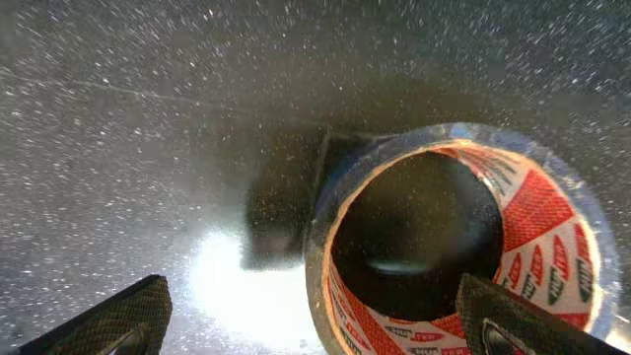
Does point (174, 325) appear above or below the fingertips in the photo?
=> below
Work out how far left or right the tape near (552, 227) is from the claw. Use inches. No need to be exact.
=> 3 inches right
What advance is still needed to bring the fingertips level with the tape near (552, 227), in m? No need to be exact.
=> 0.01 meters
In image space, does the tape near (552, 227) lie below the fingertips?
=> no
